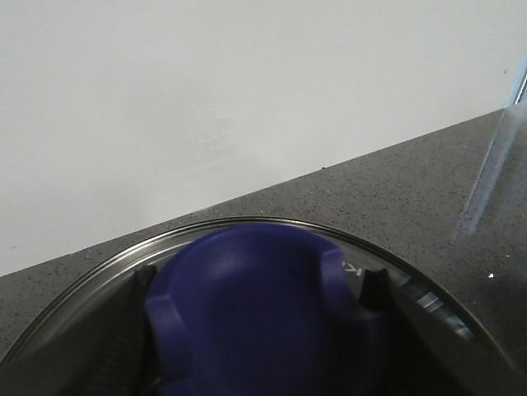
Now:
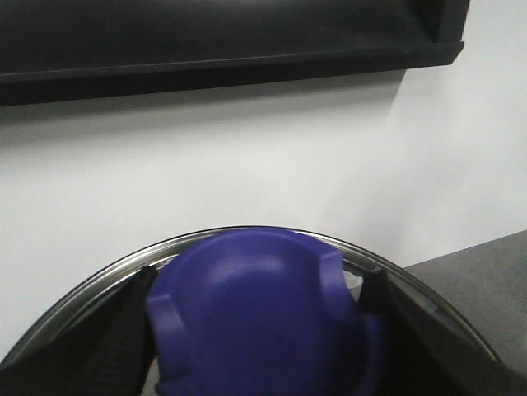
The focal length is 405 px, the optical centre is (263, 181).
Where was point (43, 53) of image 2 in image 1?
out of view
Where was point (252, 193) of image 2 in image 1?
[106, 57]
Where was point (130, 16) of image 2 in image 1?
out of view
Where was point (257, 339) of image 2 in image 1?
moved
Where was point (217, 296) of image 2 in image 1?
moved
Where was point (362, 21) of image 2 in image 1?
out of view
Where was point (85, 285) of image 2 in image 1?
moved
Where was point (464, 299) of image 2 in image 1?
[395, 198]
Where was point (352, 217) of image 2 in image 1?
[265, 100]
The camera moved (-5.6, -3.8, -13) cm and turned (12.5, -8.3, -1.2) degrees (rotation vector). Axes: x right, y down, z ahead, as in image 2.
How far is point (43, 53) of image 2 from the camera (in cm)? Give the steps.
Match in image 1: out of view, so can't triangulate
Estimated depth ~ 28.7 cm
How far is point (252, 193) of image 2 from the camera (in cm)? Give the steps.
Match in image 1: (106, 57)
Lens distortion: small
With the camera's turn undone = (106, 57) rotated by (-12.5, 8.3, 1.2) degrees = (177, 150)
Parallax in x = 177 - 252 = -75 px
Pixels from centre = 177 - 263 = -86 px
Depth = (focal length * move right - pixels from centre * move ahead) / parallax = (405 * (-5.6) - (-86) * (-13)) / (-75) = (-2268 - 1118) / (-75) = -3386 / (-75) = 45.1 cm
